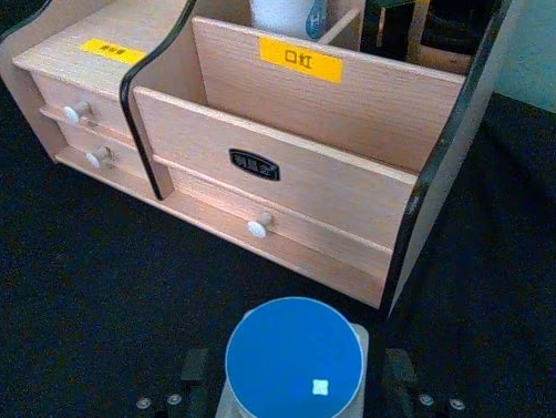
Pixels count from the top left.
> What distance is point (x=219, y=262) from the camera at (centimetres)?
Around 26.8cm.
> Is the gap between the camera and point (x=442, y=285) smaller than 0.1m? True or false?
False.
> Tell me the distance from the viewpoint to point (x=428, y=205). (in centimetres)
Around 19.4cm.
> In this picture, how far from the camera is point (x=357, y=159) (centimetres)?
Around 19.0cm.
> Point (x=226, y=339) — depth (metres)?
Around 0.234m.
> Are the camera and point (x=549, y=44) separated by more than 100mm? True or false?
True.
